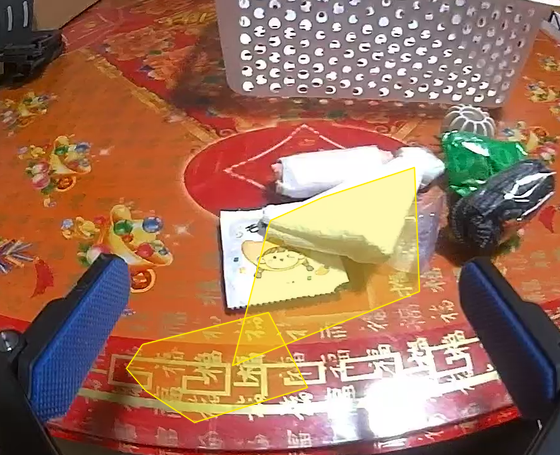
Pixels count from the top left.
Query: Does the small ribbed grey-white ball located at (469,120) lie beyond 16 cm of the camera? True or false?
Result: True.
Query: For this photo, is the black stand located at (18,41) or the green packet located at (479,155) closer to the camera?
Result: The green packet.
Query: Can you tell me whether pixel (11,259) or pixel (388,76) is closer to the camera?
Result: Pixel (11,259).
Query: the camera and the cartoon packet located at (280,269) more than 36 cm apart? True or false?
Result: False.
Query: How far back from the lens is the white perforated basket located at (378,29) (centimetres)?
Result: 25.0 cm.
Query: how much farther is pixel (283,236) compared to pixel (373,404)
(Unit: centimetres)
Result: 3.9 cm.
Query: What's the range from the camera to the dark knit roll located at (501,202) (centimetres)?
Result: 19.3 cm.
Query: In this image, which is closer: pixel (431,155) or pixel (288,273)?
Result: Pixel (288,273).
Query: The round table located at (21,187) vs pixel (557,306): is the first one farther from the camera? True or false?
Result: True.
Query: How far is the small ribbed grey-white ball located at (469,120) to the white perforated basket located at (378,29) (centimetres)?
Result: 9.8 cm.
